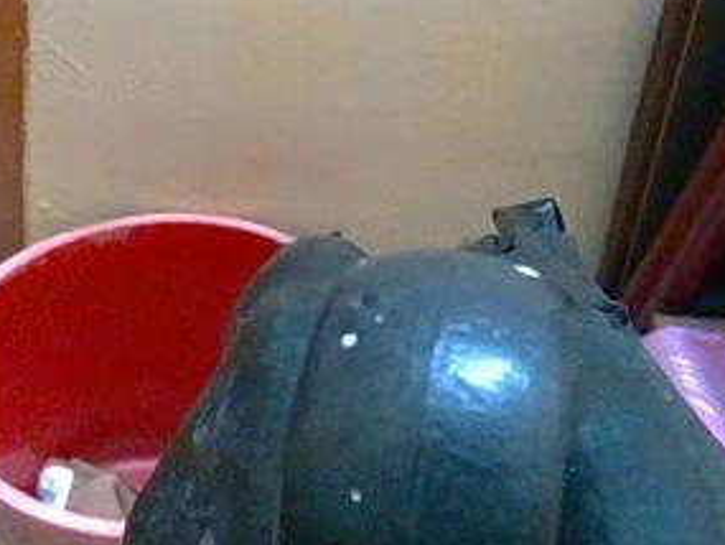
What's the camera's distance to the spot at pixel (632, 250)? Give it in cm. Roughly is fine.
77
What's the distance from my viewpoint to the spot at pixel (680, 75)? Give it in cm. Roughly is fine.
68
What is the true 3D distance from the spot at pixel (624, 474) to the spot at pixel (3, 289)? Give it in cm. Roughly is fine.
70
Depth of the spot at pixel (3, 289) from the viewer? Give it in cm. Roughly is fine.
71
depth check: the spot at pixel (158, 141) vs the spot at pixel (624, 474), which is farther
spot at pixel (158, 141)
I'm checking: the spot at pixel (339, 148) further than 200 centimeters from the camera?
No
